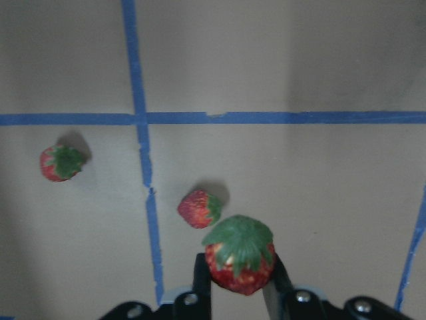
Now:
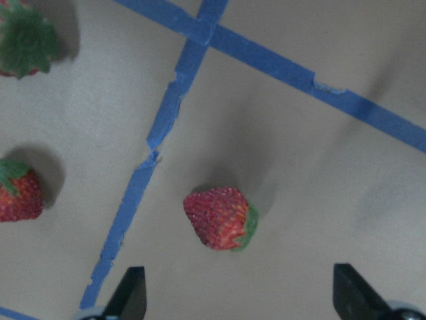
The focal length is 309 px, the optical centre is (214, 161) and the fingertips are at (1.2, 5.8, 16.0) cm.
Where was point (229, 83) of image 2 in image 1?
[167, 136]
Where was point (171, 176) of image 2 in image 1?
[165, 197]
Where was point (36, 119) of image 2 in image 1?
[86, 196]
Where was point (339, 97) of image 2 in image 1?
[225, 117]
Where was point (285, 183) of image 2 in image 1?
[228, 174]
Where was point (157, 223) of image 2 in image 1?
[172, 228]
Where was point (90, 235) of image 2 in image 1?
[142, 252]
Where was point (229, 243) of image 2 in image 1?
[204, 220]
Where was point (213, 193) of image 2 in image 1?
[188, 197]
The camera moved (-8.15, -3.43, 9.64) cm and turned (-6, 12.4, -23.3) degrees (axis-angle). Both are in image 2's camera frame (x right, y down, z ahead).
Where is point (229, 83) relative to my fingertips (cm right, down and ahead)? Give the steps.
In image 1: (167, 136)
Lens distortion: small
Without the rotation = (167, 136) rotated by (6, -12.4, 23.3) degrees = (117, 70)
Disparity in x = 117 - 229 = -112 px
Pixels from centre = 117 - 214 = -97 px
Depth = (focal length * move right - pixels from centre * move ahead) / disparity = (309 * (-8.15) - (-97) * 9.64) / (-112) = (-2518.35 - (-935.08)) / (-112) = -1583.27 / (-112) = 14.1 cm
Right of the camera = (x - centre x) * depth / focal length = (229 - 214) * 14.1 / 309 = 0.7 cm
Down from the camera = (y - centre y) * depth / focal length = (83 - 161) * 14.1 / 309 = -3.6 cm
Offset = (right, down, depth) - fingertips = (0.7, -3.6, 14.1) - (1.2, 5.8, 16.0) = (-0.5, -9.4, -1.9) cm
Between the fingers? no
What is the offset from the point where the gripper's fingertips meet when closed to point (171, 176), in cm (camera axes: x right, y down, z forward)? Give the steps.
In image 1: (165, 197)
Lens distortion: small
Without the rotation = (165, 197) rotated by (6, -12.4, 23.3) degrees = (90, 129)
Disparity in x = 90 - 171 = -81 px
Pixels from centre = 90 - 214 = -124 px
Depth = (focal length * move right - pixels from centre * move ahead) / disparity = (309 * (-8.15) - (-124) * 9.64) / (-81) = (-2518.35 - (-1195.36)) / (-81) = -1322.99 / (-81) = 16.3 cm
Right of the camera = (x - centre x) * depth / focal length = (171 - 214) * 16.3 / 309 = -2.3 cm
Down from the camera = (y - centre y) * depth / focal length = (176 - 161) * 16.3 / 309 = 0.8 cm
Offset = (right, down, depth) - fingertips = (-2.3, 0.8, 16.3) - (1.2, 5.8, 16.0) = (-3.5, -5.0, 0.3) cm
Between the fingers? no
